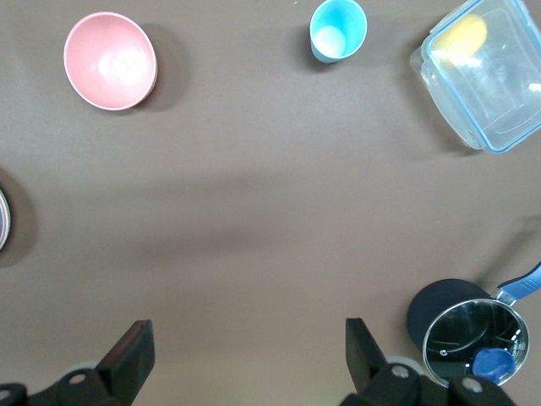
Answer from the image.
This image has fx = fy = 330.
**What's the depth of the surface at (x=494, y=96) in this frame? No need to be exact.**
Roughly 0.48m from the viewpoint.

**What distance separates the surface at (x=259, y=218) from the camera? No need to be exact.**
Depth: 0.57m.

**Order the surface at (x=30, y=351) and the surface at (x=452, y=29) by distance to the camera: which is closest?**
Looks like the surface at (x=452, y=29).

**Let me know the depth of the surface at (x=231, y=158). No need to be exact.**
That's 0.56m.

**does the surface at (x=174, y=236) exceed 0.28m in distance from the camera**
yes

**distance from camera to the surface at (x=479, y=79)? No need to be exact.**
Approximately 0.48m.

**how far between the surface at (x=452, y=29) and the surface at (x=174, y=236)
No need to be exact.**
Estimated: 0.54m.

